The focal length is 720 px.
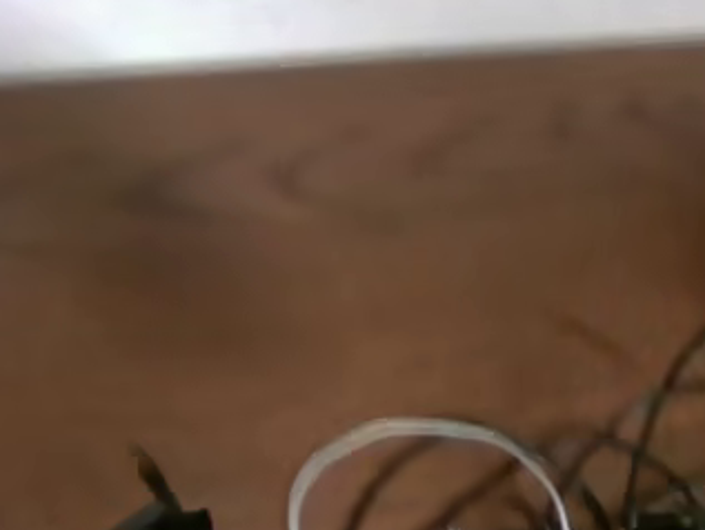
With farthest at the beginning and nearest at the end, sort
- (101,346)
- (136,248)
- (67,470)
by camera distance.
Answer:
(136,248)
(101,346)
(67,470)

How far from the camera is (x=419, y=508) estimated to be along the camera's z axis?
0.424m

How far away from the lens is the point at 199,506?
1.308ft

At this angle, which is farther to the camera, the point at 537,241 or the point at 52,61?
the point at 537,241

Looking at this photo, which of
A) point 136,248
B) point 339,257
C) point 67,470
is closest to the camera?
point 67,470

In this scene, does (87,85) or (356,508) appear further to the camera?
(87,85)

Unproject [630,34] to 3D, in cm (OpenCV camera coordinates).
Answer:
(26.6, -22.0, 67.2)

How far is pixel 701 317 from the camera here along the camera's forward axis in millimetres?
545

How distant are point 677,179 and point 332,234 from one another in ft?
1.059

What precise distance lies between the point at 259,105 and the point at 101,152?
0.378ft

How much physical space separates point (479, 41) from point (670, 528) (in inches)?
22.65

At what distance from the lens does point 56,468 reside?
39.2cm

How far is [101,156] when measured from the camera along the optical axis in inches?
19.16

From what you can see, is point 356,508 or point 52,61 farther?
point 52,61

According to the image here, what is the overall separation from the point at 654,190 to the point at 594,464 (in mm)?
258

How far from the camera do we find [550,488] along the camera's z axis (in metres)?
0.448

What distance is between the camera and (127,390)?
1.378 feet

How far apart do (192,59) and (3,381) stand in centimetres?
25.5

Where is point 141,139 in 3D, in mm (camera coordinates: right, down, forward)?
(-139, -83, 501)

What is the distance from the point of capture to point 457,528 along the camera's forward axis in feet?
1.387

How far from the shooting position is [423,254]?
20.09 inches

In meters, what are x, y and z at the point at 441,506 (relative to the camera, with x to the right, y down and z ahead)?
(0.054, 0.145, 0.427)

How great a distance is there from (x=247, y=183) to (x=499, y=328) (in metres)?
0.199
